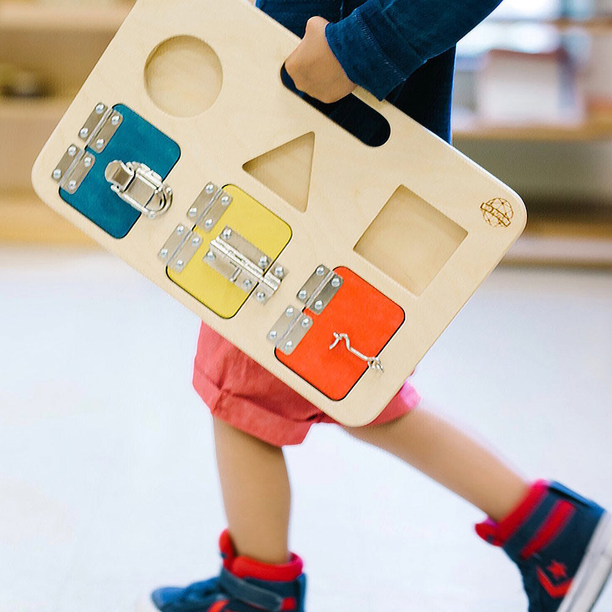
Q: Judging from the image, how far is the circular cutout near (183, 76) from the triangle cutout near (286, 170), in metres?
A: Approximately 0.126m.
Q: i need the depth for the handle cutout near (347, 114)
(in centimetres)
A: Approximately 121.2cm.
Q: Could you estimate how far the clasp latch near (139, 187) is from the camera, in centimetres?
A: Approximately 118.7cm.
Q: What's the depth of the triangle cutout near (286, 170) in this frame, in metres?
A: Approximately 1.196m.
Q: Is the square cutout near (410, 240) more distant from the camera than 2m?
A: No.
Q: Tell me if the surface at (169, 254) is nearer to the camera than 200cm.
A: Yes.
